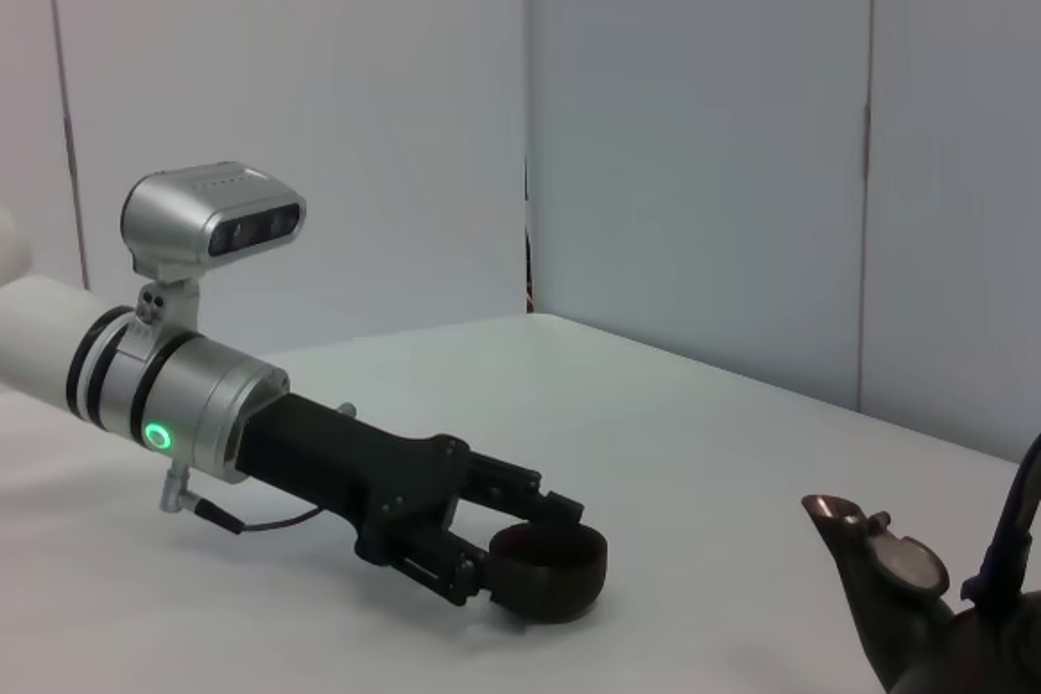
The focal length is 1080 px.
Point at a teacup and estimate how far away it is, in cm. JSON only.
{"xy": [552, 571], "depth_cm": 44.5}
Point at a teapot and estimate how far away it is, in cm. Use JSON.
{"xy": [970, 687], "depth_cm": 27.2}
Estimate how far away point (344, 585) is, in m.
0.50
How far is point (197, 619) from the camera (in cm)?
46.8
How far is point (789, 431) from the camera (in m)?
0.69
